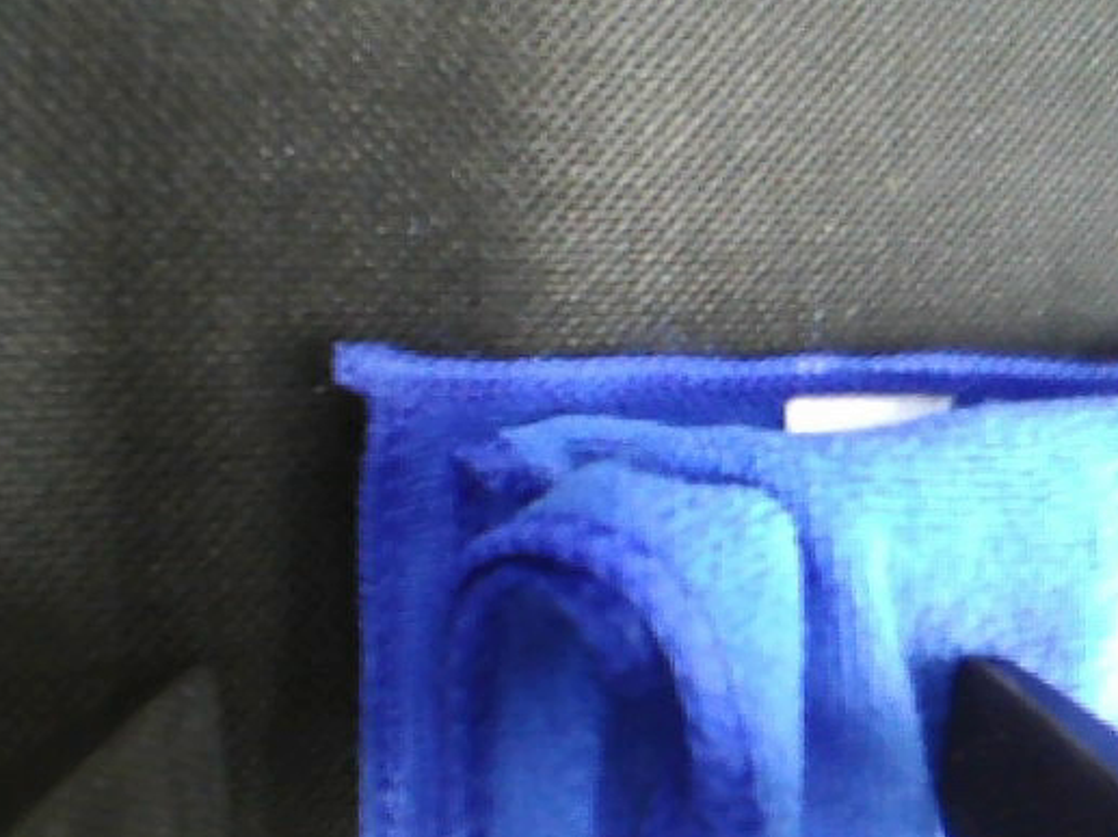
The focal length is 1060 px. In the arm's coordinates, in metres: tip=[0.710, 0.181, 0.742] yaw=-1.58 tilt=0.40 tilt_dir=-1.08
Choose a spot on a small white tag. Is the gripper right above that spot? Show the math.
Small white tag: at (812, 414)
Going straight down, the gripper lands at: (583, 739)
Gap right in the image ≈ 0.035 m
Gap up in the image ≈ 0.034 m
Image right, in the arm's axes = (cos(yaw), sin(yaw)) = (cos(-1.58), sin(-1.58)) = (-0.009, -1.000)
Image up, in the arm's axes = (-sin(yaw), cos(yaw)) = (1.000, -0.009)
Move = gap right × image right + gap up × image up = 0.035 × (-0.009, -1.000) + 0.034 × (1.000, -0.009) = (0.034, -0.035) m
Goal = tip + move = (0.710, 0.181) + (0.034, -0.035) = (0.744, 0.146) m
Length of the move = √(0.034² + (-0.035)²) = 0.049 m
Lined up (within 0.02 m)? 0.049 ≥ 0.02, so no
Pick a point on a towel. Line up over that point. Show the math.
Towel: at (671, 623)
Going straight down, the gripper lands at: (583, 739)
Gap right in the image ≈ -0.001 m
Gap up in the image ≈ 0.021 m
Image right, in the arm's axes = (cos(yaw), sin(yaw)) = (cos(-1.58), sin(-1.58)) = (-0.009, -1.000)
Image up, in the arm's axes = (-sin(yaw), cos(yaw)) = (1.000, -0.009)
Move = gap right × image right + gap up × image up = -0.001 × (-0.009, -1.000) + 0.021 × (1.000, -0.009) = (0.021, 0.001) m
Goal = tip + move = (0.710, 0.181) + (0.021, 0.001) = (0.731, 0.182) m
Length of the move = √(0.021² + 0.001²) = 0.021 m
Lined up before moving (within 0.02 m)? 0.021 ≥ 0.02, so no
